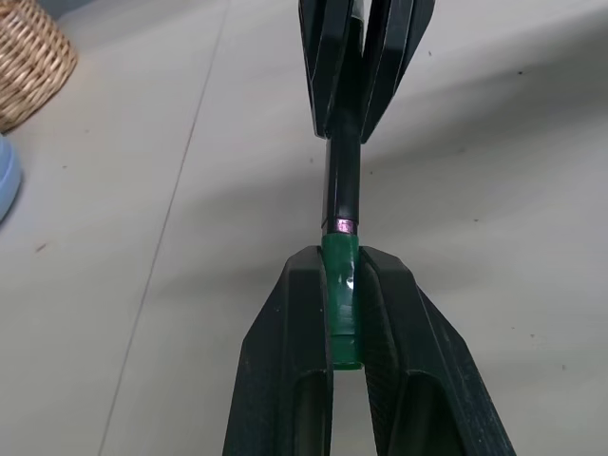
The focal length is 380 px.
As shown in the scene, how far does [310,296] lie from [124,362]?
0.18m

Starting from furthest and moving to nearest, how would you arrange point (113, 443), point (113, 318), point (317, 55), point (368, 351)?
1. point (113, 318)
2. point (113, 443)
3. point (317, 55)
4. point (368, 351)

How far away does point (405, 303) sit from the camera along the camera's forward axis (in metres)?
0.07

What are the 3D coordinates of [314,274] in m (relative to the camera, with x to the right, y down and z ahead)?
(0.002, 0.009, 0.080)

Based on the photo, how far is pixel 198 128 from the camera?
0.31 meters

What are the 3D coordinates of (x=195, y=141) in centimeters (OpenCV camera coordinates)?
(-8.8, -7.1, 30.2)

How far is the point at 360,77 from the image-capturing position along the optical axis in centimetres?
10.8

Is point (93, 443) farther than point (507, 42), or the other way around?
point (507, 42)

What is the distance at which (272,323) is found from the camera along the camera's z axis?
71mm

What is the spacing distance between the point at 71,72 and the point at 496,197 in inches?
21.08

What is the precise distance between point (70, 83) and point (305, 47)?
489 mm

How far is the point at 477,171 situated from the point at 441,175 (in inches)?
0.70

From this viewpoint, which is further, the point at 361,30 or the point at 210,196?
the point at 210,196

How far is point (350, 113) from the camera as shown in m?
0.11

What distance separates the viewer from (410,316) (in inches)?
2.69

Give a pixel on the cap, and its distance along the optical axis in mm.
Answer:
(342,299), 89 mm

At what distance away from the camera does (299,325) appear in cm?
6.6

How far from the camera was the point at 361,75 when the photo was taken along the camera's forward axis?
108mm
